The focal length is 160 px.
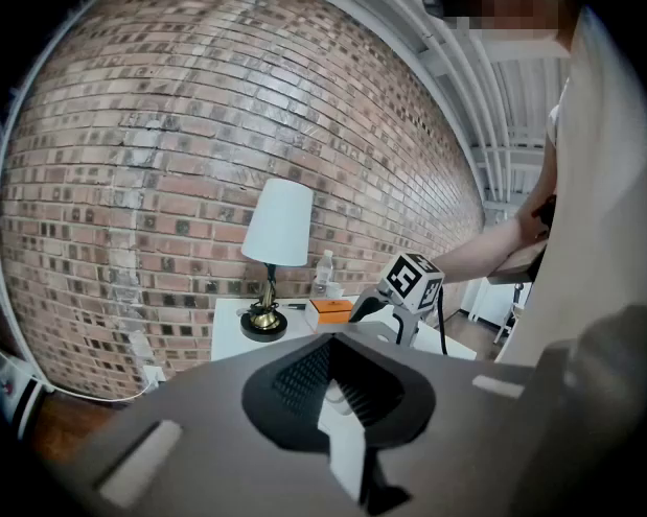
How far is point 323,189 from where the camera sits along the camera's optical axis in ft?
1.94

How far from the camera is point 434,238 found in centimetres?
123.3

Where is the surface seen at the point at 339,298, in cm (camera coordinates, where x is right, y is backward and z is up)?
(6.7, -66.2, -17.1)

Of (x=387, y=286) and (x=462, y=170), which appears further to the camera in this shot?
(x=462, y=170)

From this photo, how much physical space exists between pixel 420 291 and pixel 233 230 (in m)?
0.53

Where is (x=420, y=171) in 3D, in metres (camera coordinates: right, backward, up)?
(0.668, -0.902, 0.601)

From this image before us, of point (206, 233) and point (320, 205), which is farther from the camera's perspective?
point (320, 205)

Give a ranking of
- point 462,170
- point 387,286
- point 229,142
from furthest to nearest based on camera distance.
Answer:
point 462,170, point 229,142, point 387,286

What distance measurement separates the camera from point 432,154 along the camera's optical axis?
943mm

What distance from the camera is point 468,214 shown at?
1815mm

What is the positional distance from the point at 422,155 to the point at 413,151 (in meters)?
0.14

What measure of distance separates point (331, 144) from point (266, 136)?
26.0 centimetres

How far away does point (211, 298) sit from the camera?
485mm

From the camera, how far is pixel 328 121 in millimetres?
516

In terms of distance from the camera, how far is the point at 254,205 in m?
0.49

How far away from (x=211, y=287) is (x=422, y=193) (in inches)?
52.28

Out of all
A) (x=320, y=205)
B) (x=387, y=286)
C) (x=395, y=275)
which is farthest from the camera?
(x=320, y=205)

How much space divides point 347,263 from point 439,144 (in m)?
1.36

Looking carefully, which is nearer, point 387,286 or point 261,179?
point 387,286

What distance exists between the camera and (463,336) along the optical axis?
2.12 meters

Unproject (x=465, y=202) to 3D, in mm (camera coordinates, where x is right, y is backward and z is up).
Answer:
(1909, -1615, 763)

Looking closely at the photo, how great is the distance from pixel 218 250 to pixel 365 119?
2.759 ft

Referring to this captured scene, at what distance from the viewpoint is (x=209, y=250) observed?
449 millimetres
